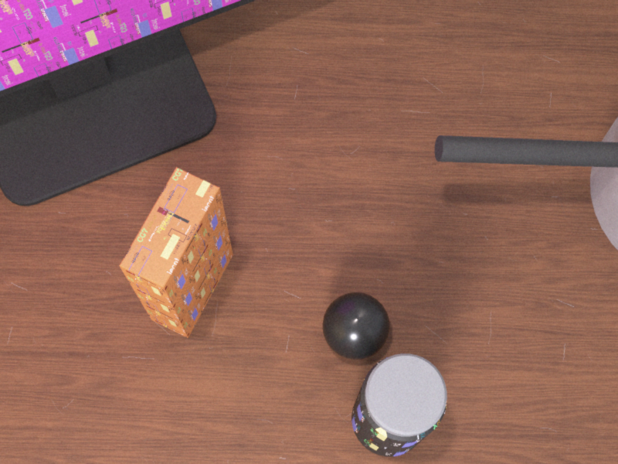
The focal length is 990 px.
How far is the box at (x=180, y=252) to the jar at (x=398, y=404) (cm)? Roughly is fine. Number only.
20

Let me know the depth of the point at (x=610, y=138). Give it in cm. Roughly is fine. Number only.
91

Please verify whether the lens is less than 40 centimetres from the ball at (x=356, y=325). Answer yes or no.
No.

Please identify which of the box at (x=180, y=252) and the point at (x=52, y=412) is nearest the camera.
box at (x=180, y=252)

